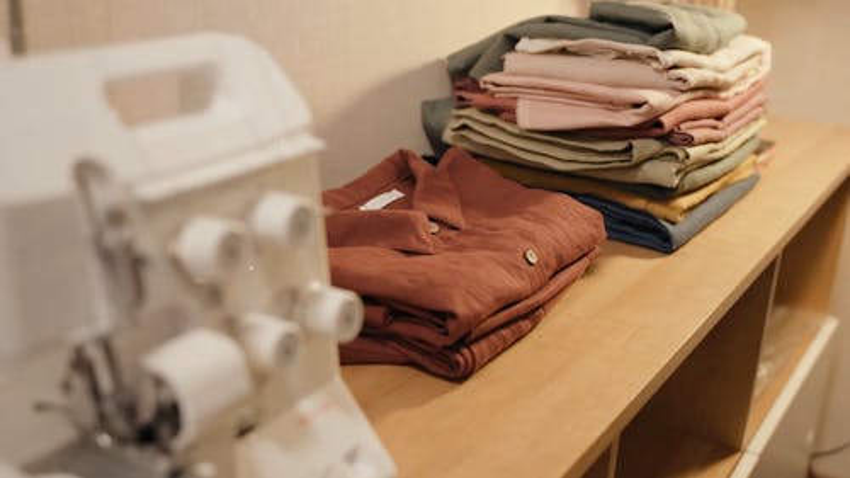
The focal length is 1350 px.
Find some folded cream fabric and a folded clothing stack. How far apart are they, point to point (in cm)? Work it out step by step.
Folded cream fabric: at (634, 70), depth ≈ 149.3 cm
Folded clothing stack: at (453, 261), depth ≈ 127.9 cm
Offset in the image plane ≈ 29.2 cm
Depth offset = 149.3 - 127.9 = 21.4 cm
Straight-line distance = sqrt(offset in the image plane^2 + depth offset^2) = sqrt(29.2^2 + 21.4^2) = 36.2 cm
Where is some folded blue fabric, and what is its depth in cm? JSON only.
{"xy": [662, 228], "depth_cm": 149.3}
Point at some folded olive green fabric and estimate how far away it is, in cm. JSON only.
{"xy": [617, 193], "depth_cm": 153.1}
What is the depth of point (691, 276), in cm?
143.6
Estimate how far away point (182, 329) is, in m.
0.935
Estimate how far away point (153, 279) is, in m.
0.912
